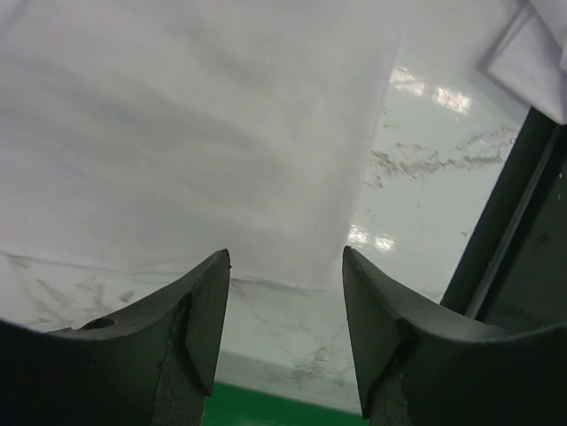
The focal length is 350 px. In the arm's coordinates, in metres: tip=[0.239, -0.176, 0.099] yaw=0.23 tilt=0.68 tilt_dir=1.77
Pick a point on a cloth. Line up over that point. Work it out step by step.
Cloth: at (178, 130)
Going straight down, the gripper lands at: (283, 217)
Gap right in the picture ≈ -0.064 m
Gap up in the picture ≈ 0.057 m
Picture right, in the arm's axes = (cos(yaw), sin(yaw)) = (cos(0.23), sin(0.23)) = (0.974, 0.228)
Picture up, in the arm's axes = (-sin(yaw), cos(yaw)) = (-0.228, 0.974)
Move = gap right × picture right + gap up × picture up = -0.064 × (0.974, 0.228) + 0.057 × (-0.228, 0.974) = (-0.075, 0.041) m
New position = tip + move = (0.239, -0.176) + (-0.075, 0.041) = (0.164, -0.135) m
Length of the move = √((-0.075)² + 0.041²) = 0.085 m
Lined up already (within 0.02 m)? 0.085 ≥ 0.02, so no
